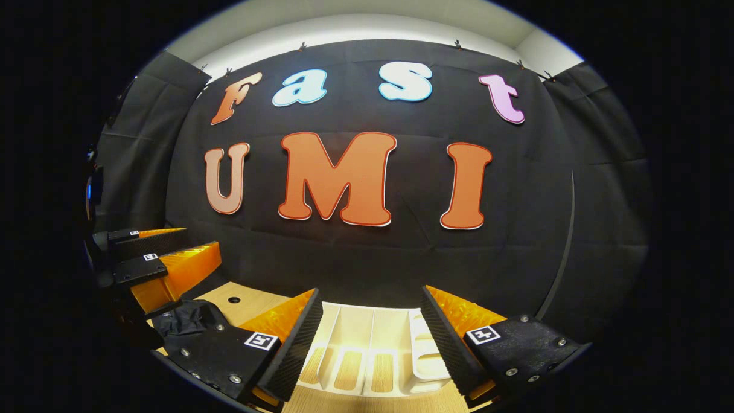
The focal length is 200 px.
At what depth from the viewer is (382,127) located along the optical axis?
1.869ft

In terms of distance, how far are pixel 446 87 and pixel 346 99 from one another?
37.3 cm

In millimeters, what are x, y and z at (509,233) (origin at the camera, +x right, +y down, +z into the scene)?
(533, 111, 570)

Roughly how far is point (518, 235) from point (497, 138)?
41.8cm

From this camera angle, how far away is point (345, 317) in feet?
1.329

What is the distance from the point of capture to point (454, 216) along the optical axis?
579 mm

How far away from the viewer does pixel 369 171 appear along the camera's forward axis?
583 mm

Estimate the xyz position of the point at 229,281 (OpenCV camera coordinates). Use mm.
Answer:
(-678, 410, 702)

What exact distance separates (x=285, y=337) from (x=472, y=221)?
2.098 feet

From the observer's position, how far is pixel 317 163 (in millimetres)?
594

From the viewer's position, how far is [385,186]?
0.587 meters

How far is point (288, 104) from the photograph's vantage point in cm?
58.6

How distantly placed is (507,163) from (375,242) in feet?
1.889

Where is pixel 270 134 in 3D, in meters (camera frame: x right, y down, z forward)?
(-0.353, -0.303, 0.600)

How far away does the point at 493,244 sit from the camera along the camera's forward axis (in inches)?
22.83

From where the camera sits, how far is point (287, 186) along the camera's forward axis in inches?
24.11

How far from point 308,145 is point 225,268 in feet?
2.449

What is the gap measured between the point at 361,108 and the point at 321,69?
11.73 inches
